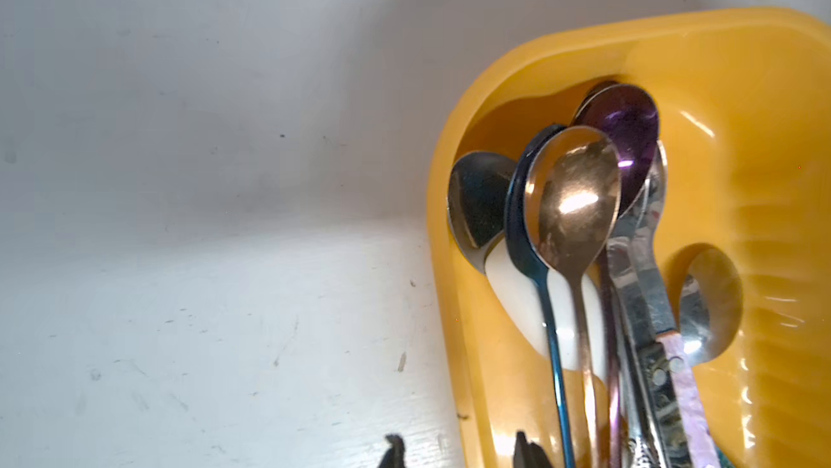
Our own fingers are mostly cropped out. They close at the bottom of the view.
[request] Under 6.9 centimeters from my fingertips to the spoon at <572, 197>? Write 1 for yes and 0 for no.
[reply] 0
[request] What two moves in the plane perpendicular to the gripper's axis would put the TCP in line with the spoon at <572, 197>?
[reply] right by 4.2 centimeters, up by 2.3 centimeters
